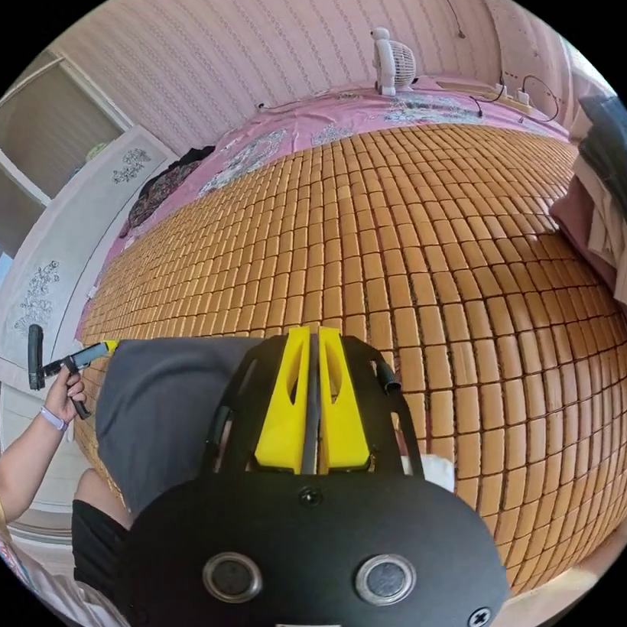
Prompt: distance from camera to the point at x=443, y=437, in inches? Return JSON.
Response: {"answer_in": 5.2}

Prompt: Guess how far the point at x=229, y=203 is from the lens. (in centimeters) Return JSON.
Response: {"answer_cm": 43.6}

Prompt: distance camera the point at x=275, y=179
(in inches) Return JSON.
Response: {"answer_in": 15.8}

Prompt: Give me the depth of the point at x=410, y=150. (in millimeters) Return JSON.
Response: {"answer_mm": 308}

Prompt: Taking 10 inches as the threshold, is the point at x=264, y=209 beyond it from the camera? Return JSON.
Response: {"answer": true}

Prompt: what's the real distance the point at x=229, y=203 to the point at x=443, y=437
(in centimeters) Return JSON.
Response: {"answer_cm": 55.2}

